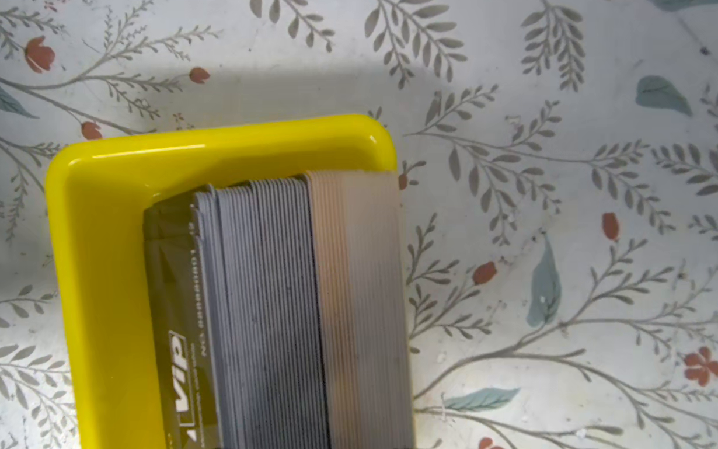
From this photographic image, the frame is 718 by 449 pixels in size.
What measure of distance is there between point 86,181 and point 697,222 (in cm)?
21.0

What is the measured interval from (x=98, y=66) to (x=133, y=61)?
0.01 metres

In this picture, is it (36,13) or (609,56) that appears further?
(609,56)

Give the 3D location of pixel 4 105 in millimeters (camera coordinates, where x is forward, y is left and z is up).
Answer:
(133, 130, 40)

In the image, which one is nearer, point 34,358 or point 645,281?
point 34,358

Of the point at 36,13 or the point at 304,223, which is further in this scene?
the point at 36,13

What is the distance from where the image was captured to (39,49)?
0.13 m

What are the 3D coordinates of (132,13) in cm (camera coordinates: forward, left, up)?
(13.8, 8.2, 7.1)

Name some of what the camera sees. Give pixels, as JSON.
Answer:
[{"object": "yellow tray", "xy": [87, 270]}]

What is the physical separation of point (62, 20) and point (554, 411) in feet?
0.75

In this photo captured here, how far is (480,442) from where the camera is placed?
15.5 centimetres

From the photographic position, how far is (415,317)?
15.1 centimetres

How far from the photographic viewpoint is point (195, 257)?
9.5cm

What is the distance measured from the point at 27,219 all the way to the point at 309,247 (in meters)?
0.12

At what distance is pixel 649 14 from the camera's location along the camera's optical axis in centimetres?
16.1

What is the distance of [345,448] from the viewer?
9.9 cm

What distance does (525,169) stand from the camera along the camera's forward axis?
0.512 feet

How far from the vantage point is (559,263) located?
158 millimetres
